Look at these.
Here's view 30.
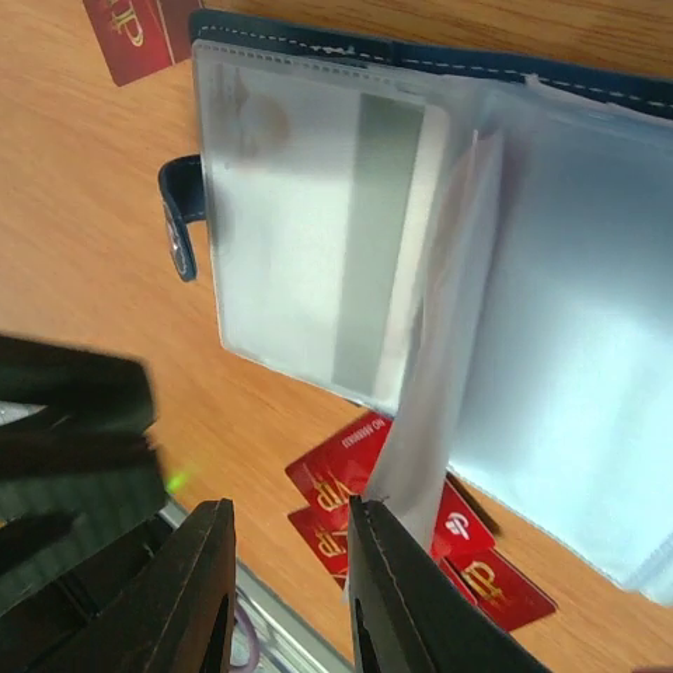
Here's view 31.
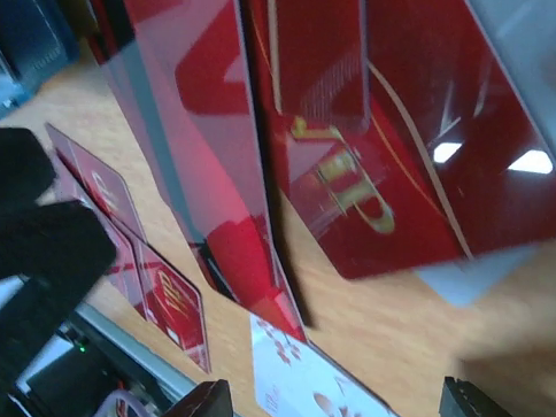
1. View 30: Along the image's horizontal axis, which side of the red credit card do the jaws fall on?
left
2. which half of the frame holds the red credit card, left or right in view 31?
left
